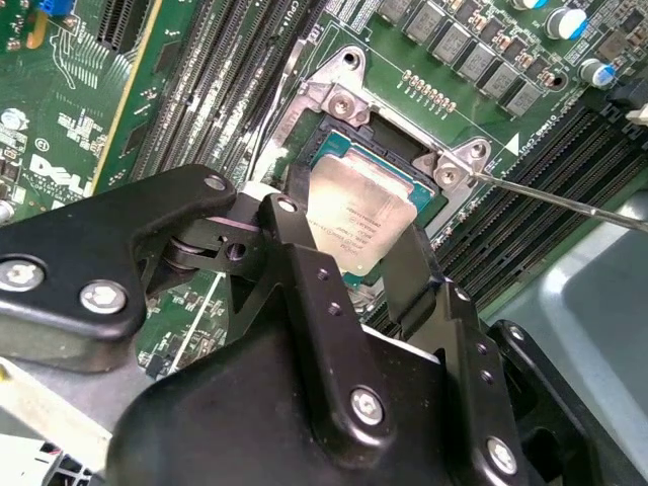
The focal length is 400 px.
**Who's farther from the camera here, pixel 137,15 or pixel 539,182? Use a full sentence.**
Given pixel 137,15 and pixel 539,182, the farther one from the lens is pixel 539,182.

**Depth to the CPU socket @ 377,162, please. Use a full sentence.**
The CPU socket @ 377,162 lies at roughly 144mm from the camera.

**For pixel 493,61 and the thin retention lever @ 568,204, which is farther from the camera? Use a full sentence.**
Comparing how far pixel 493,61 and the thin retention lever @ 568,204 are from the camera, the farther is pixel 493,61.

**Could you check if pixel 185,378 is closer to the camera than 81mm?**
Yes.

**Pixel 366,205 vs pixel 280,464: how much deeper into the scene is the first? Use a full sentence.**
The distance from the camera to pixel 366,205 exceeds that to pixel 280,464 by 92mm.

